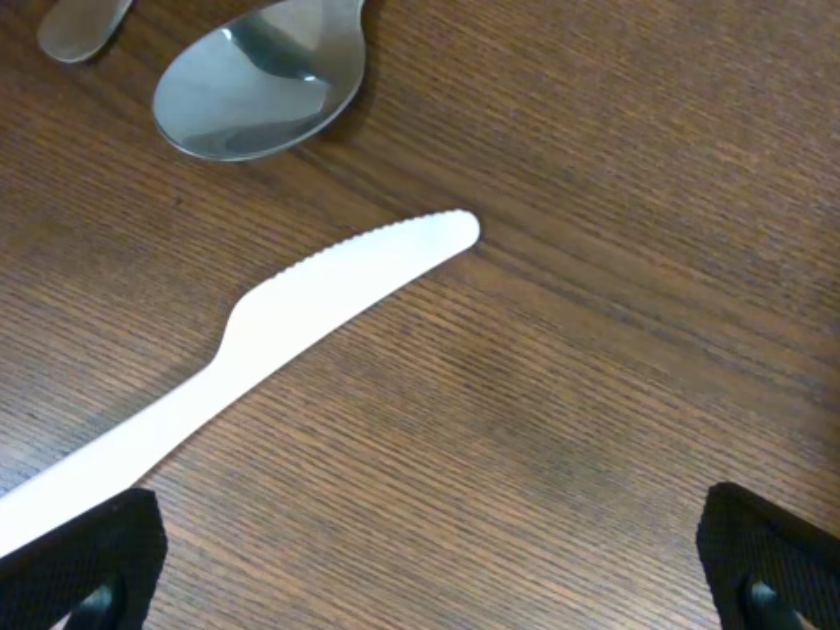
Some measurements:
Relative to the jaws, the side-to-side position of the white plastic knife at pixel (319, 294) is 1.3 in left.
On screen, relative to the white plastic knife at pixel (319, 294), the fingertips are lower.
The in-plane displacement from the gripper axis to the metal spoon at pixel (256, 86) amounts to 1.9 in left and 2.4 in up.
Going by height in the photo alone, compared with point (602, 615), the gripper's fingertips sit higher.
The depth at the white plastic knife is 6.3 in.
